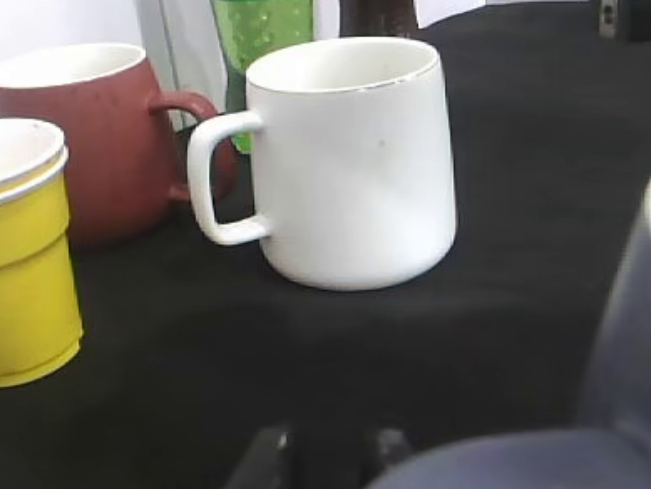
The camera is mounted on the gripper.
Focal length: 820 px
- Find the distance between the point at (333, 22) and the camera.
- Close to 0.633 m.
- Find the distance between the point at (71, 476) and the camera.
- Close to 0.253 m.
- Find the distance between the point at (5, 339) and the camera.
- Close to 0.294 m.
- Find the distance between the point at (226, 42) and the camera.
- Close to 0.484 m.
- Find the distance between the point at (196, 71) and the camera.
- Close to 0.579 m.
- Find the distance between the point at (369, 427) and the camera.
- Close to 0.260 m.
